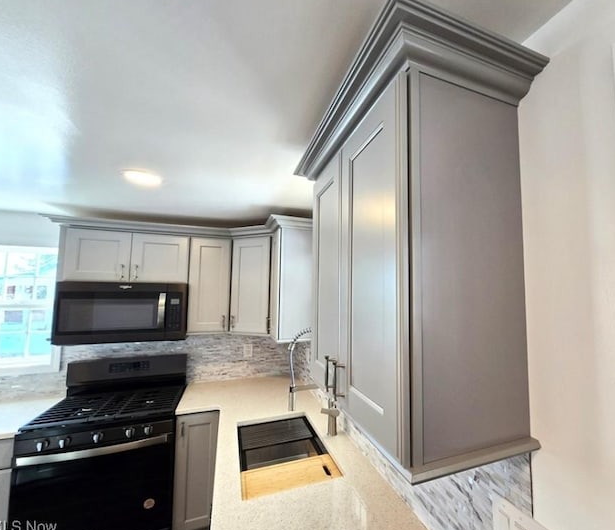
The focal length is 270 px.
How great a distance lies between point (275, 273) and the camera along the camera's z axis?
226 cm

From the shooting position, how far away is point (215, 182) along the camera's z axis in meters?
1.69

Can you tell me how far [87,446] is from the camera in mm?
1728

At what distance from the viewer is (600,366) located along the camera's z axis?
1.86 feet

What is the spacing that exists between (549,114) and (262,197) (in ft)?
5.18

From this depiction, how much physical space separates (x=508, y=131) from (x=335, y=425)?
163cm

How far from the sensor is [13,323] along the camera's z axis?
2.28 metres

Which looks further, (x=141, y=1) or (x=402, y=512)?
(x=402, y=512)

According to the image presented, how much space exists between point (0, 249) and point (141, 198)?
1406 mm

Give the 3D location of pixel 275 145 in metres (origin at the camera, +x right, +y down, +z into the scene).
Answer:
(-0.15, -0.55, 1.28)

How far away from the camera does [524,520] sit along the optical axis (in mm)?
682

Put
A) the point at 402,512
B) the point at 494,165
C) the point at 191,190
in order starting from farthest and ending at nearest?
1. the point at 191,190
2. the point at 402,512
3. the point at 494,165

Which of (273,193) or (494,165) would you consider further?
(273,193)

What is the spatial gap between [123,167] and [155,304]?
1.15 m

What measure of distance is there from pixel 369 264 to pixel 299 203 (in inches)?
57.8

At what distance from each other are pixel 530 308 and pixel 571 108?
475mm

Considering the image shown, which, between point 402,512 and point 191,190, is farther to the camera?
point 191,190

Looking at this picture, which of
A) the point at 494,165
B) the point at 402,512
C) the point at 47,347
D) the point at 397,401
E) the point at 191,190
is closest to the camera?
the point at 397,401

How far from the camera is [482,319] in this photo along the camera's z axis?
67cm

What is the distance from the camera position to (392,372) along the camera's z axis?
0.62m

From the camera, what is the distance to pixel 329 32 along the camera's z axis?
0.72 meters

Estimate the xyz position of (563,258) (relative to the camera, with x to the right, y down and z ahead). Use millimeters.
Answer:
(591, -15, 639)

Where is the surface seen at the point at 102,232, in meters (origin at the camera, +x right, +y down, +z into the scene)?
(-1.67, -0.26, 2.23)
